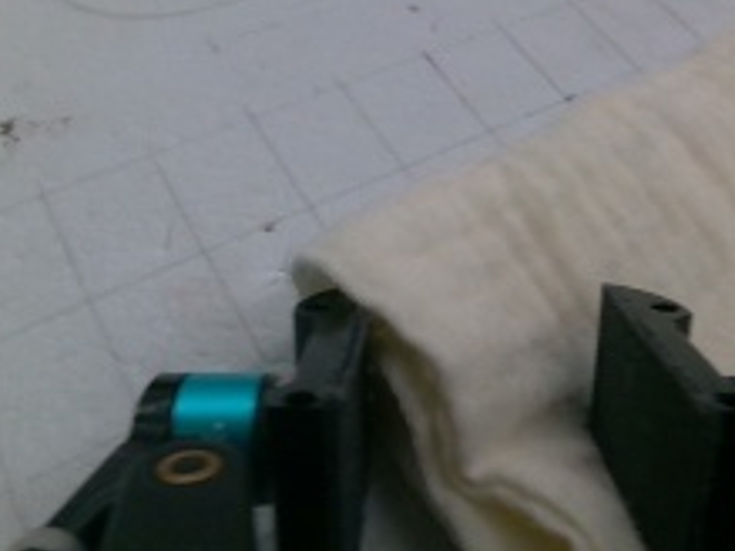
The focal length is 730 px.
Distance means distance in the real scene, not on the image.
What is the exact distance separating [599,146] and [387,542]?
77 mm

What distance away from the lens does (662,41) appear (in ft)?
0.534

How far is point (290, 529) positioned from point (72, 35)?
0.122m

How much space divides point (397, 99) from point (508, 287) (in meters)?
0.061

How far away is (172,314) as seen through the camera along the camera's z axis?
120 millimetres

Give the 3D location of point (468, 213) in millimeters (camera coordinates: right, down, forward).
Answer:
(16, -9, 112)

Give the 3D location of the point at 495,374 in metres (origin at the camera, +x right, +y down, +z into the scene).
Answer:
(0.017, 0.013, 0.093)

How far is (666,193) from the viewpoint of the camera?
0.122 meters

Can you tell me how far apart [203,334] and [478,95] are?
75mm

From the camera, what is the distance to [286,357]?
0.113m

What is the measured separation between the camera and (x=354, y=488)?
0.260ft

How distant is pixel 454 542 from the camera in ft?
0.286

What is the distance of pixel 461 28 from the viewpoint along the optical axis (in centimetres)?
16.2

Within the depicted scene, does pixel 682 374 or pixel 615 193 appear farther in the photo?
pixel 615 193

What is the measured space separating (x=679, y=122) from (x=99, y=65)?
114 mm

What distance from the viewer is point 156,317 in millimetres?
120

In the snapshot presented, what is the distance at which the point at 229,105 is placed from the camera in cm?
14.6

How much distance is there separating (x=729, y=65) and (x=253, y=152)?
10.5 cm

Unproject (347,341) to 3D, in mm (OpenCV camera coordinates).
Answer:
(-2, 8, 85)

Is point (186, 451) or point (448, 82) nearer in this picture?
point (186, 451)

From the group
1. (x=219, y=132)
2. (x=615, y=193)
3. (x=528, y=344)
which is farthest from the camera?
(x=219, y=132)

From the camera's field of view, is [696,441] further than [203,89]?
No

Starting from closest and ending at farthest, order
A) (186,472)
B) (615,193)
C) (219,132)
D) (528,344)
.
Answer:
(186,472)
(528,344)
(615,193)
(219,132)
